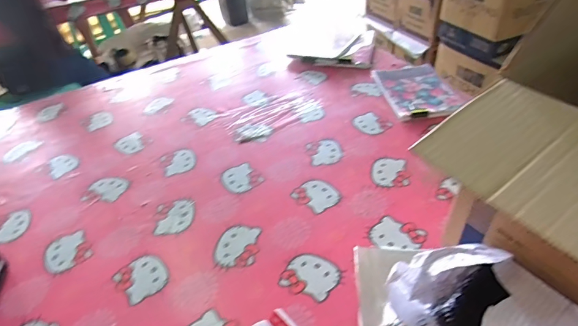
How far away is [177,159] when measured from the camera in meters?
0.797

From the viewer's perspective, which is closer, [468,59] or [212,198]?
[212,198]

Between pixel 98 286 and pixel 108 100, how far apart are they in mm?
600

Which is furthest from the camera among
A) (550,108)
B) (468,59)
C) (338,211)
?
(468,59)

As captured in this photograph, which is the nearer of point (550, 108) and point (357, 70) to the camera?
point (550, 108)

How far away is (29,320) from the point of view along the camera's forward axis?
551 mm

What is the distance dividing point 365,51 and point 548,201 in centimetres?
87.7

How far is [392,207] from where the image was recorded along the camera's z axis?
0.656m

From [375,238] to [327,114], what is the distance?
1.199 feet

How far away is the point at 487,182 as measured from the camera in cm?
30.3

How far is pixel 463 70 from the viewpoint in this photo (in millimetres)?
1825

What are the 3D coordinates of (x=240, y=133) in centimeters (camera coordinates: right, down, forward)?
(-10.7, -6.6, 84.6)

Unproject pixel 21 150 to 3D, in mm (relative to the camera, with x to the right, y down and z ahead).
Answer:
(-608, -29, 865)

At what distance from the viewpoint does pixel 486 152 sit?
32.3 centimetres

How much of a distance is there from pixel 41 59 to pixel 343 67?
1.256 metres

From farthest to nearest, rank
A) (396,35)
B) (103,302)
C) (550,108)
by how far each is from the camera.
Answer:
(396,35) > (103,302) > (550,108)

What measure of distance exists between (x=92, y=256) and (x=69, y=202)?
159mm

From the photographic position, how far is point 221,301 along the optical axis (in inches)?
21.68

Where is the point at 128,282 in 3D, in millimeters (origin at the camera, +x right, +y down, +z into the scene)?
(-246, 183, 584)

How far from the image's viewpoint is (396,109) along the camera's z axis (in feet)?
2.826

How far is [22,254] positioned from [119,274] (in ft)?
0.616

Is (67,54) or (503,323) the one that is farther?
(67,54)

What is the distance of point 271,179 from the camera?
0.734 metres
